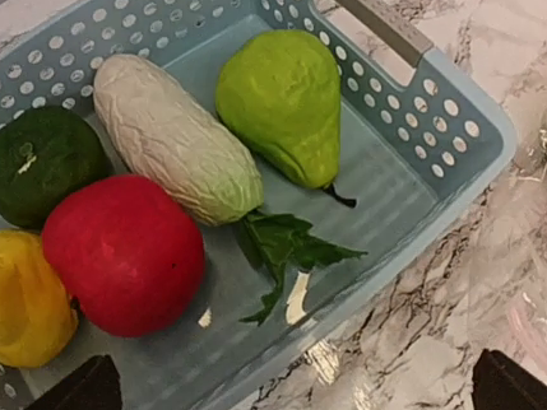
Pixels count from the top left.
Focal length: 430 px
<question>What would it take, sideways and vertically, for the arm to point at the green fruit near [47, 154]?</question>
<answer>5.1 in to the left, then 0.3 in up</answer>
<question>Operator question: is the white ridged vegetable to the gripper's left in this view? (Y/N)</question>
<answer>Y</answer>
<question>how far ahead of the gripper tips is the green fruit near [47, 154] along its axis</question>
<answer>4.8 in</answer>
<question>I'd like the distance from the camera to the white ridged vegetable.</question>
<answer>8.2 in</answer>
